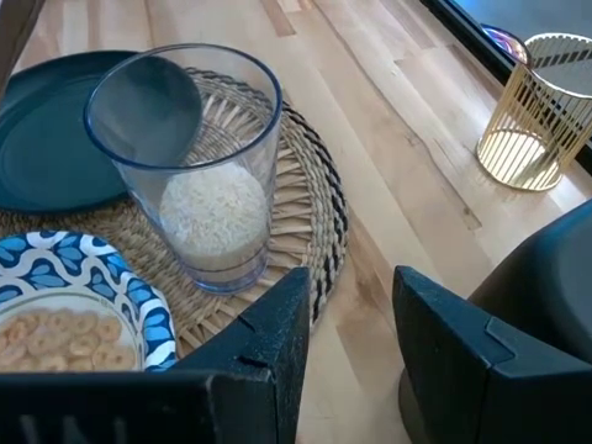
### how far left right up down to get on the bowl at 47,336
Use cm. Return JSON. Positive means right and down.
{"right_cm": -19, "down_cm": 11}

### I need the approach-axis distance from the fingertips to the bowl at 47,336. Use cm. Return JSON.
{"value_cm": 12}

